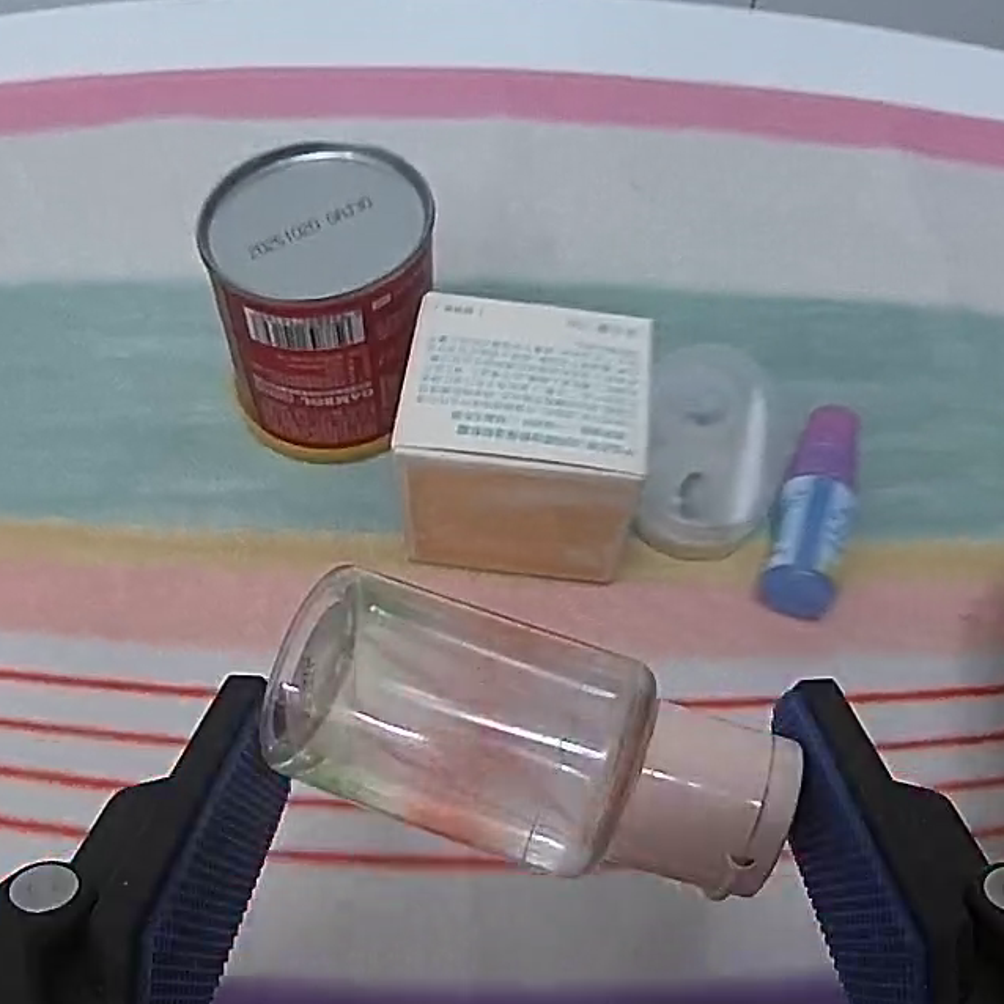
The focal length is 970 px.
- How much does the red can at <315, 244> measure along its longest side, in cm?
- About 8.0 centimetres.
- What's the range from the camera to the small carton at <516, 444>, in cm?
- About 19.3 centimetres.
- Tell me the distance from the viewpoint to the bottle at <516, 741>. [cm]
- About 10.5 centimetres.
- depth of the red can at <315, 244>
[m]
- About 0.210 metres.
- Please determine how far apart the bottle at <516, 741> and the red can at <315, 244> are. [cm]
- About 14.0 centimetres.
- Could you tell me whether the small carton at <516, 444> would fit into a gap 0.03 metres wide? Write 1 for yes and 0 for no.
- 0
